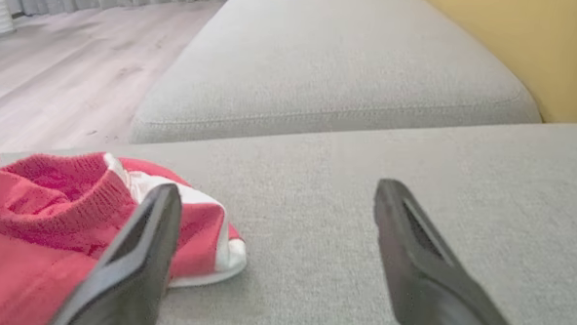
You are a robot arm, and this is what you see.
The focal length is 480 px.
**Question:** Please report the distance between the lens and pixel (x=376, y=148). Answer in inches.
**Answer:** 16.1 inches.

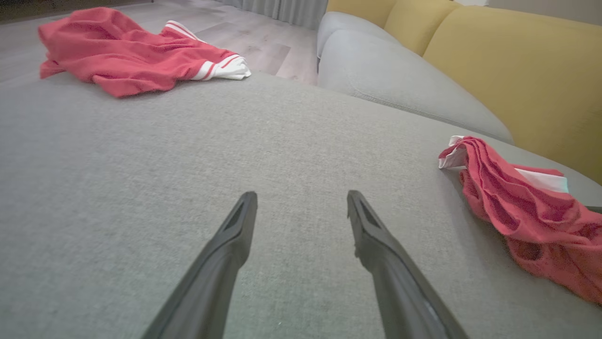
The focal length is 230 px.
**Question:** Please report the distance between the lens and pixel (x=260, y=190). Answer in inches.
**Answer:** 7.4 inches.

